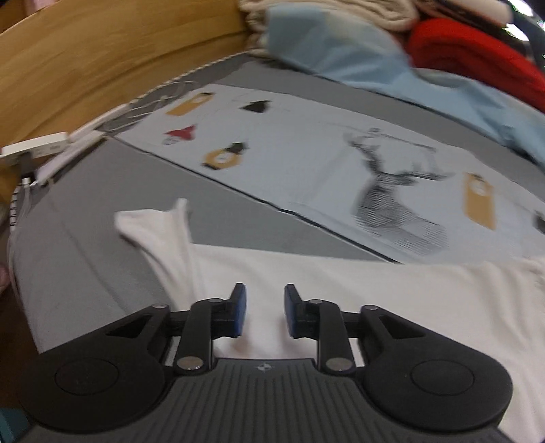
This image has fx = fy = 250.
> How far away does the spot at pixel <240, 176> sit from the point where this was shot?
I'd say 34.8 cm.
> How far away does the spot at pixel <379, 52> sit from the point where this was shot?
I'd say 51.1 cm.
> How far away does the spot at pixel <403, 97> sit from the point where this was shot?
I'd say 50.9 cm.
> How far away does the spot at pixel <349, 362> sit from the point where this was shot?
I'd say 6.0 cm.
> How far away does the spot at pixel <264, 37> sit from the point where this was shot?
I'd say 62.7 cm.
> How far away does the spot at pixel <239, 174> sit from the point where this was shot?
I'd say 34.9 cm.
